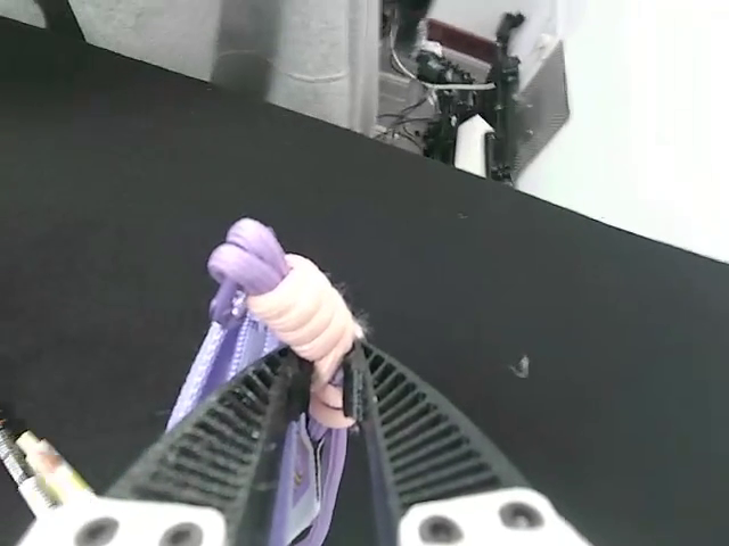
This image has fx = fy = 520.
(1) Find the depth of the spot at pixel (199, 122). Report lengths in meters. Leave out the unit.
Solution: 0.418
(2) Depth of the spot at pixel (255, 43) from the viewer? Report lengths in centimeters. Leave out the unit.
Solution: 53.1
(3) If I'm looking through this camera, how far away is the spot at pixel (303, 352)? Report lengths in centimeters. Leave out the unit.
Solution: 12.0
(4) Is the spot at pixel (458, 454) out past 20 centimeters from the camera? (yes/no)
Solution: no
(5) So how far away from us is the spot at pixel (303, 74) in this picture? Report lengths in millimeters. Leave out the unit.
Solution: 578
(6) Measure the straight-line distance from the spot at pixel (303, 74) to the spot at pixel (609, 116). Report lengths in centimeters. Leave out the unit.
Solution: 68.2
